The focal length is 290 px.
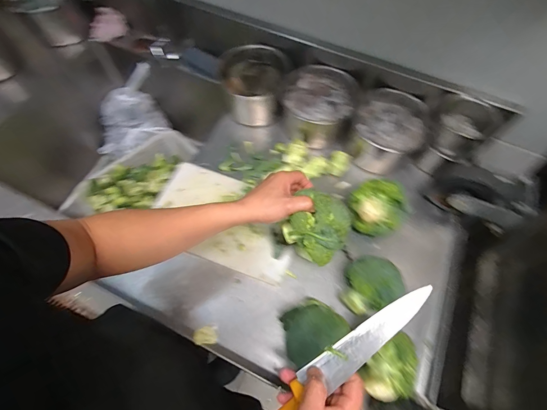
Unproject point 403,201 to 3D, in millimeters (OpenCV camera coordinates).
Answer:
(250, -6, 550)

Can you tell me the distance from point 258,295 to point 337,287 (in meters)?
0.160

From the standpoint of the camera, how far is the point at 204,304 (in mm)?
580

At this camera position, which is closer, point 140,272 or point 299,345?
point 299,345

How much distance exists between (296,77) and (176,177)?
0.379 meters

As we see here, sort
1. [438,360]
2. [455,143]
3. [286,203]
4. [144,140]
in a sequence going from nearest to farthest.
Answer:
1. [286,203]
2. [438,360]
3. [455,143]
4. [144,140]

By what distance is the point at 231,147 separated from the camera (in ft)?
2.375

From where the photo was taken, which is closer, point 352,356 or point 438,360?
point 352,356

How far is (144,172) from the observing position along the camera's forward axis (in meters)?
1.006

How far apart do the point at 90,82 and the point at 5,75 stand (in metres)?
0.221

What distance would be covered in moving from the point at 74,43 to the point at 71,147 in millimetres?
408

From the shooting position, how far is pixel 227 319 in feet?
1.888

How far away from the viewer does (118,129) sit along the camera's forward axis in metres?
1.013

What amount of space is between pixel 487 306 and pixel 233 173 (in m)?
0.631

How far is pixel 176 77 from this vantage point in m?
0.928

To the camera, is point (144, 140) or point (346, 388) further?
point (144, 140)

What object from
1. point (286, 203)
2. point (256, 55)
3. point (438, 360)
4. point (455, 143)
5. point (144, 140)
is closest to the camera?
point (286, 203)

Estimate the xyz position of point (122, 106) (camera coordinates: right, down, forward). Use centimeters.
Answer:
(-53.2, -34.7, 101.0)

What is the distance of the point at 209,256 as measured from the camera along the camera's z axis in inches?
23.86

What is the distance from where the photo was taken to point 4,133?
74.1 centimetres

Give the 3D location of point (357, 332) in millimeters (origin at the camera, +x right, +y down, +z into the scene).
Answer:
(104, 158, 355)

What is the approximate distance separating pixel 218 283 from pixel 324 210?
0.941 feet

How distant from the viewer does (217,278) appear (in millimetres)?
597
